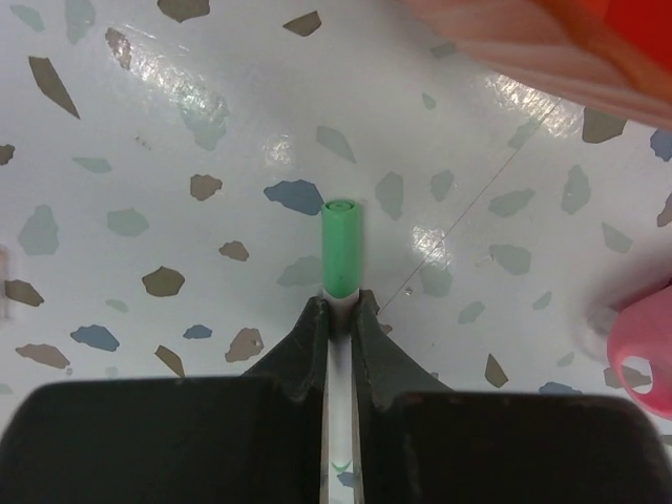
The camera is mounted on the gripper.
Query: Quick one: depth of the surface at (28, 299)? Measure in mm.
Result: 156 mm
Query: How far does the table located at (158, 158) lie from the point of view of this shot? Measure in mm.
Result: 129 mm
